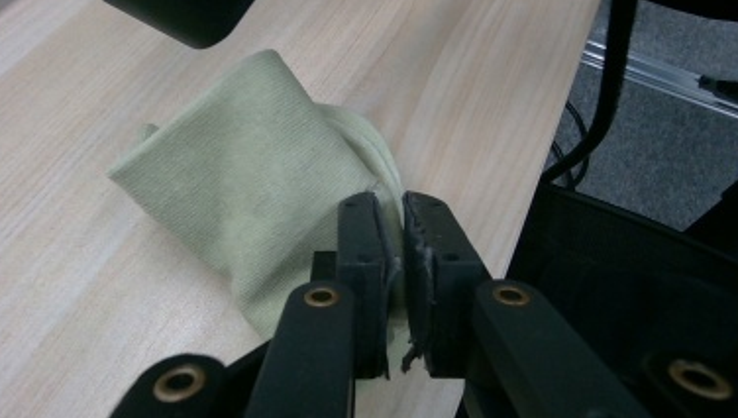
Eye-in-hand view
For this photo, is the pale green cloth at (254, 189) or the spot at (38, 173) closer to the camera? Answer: Comparing how far the pale green cloth at (254, 189) and the spot at (38, 173) are from the camera, the nearer is the pale green cloth at (254, 189).
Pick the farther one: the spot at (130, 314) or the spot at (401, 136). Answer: Out of the spot at (130, 314) and the spot at (401, 136), the one further from the camera is the spot at (401, 136).
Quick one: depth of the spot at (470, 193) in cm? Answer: From the look of it, the spot at (470, 193) is 15.0 centimetres from the camera.
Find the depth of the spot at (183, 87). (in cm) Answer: From where the picture was taken, the spot at (183, 87) is about 15.7 centimetres away.
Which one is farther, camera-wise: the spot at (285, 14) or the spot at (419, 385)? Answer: From the camera's viewpoint, the farther of the spot at (285, 14) and the spot at (419, 385) is the spot at (285, 14).
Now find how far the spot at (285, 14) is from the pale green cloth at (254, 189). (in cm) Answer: The actual distance between the pale green cloth at (254, 189) and the spot at (285, 14) is close to 11.0 centimetres.
